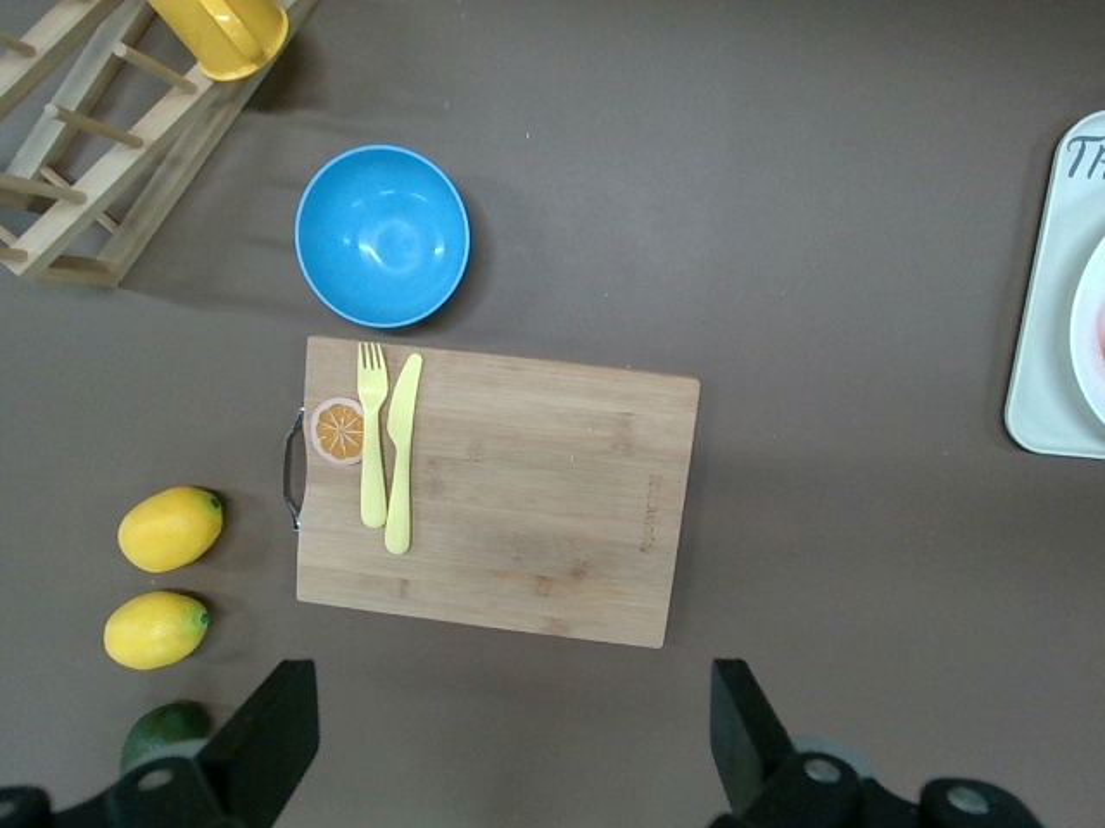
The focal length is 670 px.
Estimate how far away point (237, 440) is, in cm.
59.2
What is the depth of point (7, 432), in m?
0.605
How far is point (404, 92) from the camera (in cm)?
54.3
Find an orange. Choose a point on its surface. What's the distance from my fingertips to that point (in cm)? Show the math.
Where the fingertips would meet: pixel (516, 674), depth ≈ 16.4 cm
Orange: pixel (335, 430), depth ≈ 56.9 cm
Ahead = object depth − fingertip depth = 56.9 − 16.4 = 40.5 cm
Right of the fingertips ≈ -17.9 cm
Down from the fingertips ≈ -5.5 cm
Total distance = √(ahead² + right² + down²) = √(40.5² + (-17.9)² + (-5.5)²) = 44.6 cm
